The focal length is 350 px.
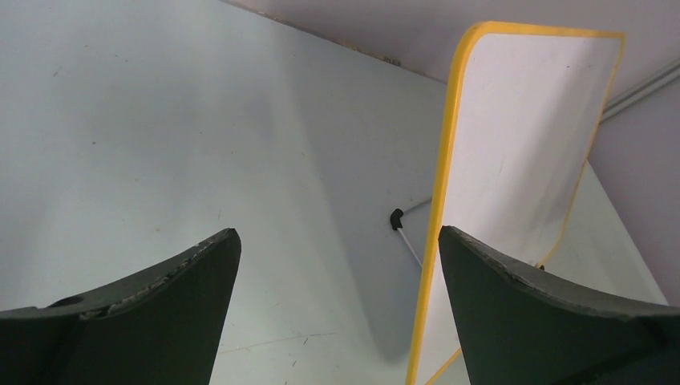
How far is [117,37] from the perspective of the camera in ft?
1.08

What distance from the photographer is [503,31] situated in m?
0.19

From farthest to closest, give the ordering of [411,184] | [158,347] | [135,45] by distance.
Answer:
[411,184]
[135,45]
[158,347]

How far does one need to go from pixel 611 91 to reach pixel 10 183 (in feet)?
3.23

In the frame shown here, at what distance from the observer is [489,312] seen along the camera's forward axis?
0.325ft

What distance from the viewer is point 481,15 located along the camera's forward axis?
532 millimetres

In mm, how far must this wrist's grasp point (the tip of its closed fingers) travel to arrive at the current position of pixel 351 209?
222

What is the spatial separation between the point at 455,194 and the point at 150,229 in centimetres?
22.3

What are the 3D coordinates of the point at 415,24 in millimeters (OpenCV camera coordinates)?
(113, -260, 529)

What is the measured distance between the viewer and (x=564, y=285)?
0.09 metres

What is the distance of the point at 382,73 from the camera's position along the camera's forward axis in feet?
1.75

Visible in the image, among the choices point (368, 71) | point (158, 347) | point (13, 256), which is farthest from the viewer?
point (368, 71)

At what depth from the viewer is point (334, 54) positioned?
49.5cm

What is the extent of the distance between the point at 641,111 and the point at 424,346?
0.81 metres

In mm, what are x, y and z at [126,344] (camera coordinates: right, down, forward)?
(-46, 32, 72)

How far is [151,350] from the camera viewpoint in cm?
8.1

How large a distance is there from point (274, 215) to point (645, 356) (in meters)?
0.29

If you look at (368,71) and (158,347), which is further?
(368,71)

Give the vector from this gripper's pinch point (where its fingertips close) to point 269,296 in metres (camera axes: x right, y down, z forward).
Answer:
(-0.059, 0.066, 0.133)

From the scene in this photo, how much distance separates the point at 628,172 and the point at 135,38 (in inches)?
36.72

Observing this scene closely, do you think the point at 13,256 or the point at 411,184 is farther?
the point at 411,184

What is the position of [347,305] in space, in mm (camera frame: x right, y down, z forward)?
(5, 102, 314)

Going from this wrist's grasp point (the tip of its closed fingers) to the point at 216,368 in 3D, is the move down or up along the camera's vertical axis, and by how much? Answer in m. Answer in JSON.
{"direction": "down", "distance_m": 0.104}

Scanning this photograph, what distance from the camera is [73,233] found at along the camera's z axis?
0.776ft

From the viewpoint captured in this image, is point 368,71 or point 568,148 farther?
point 368,71

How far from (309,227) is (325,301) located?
71 mm

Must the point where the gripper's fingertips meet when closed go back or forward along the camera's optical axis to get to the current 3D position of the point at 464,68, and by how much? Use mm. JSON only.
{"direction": "forward", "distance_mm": 23}
